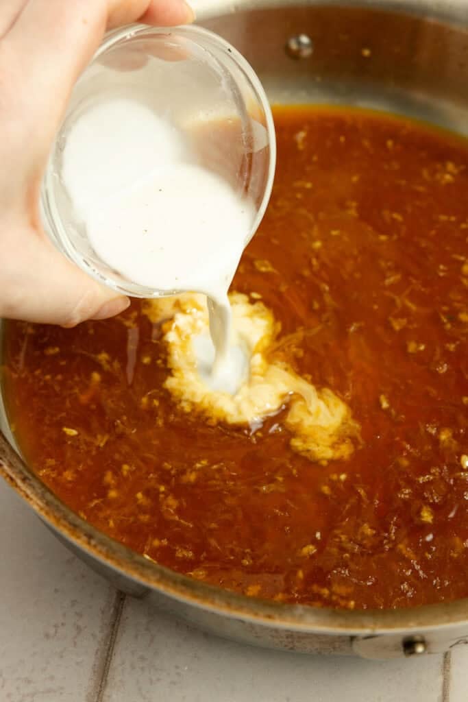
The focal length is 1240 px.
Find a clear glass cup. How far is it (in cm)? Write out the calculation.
Position in the image: (181, 101)
Edges: (51, 238), (238, 55)
Apparent size = sqrt((238 - 51)^2 + (238 - 55)^2) = 262 px
Real size: about 7.3 cm
Depth = focal length * real size / apparent size = 1240 * 7.3 / 262 = 34.5 cm
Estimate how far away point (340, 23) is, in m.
0.443
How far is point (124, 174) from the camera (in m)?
0.333
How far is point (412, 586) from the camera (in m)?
0.319
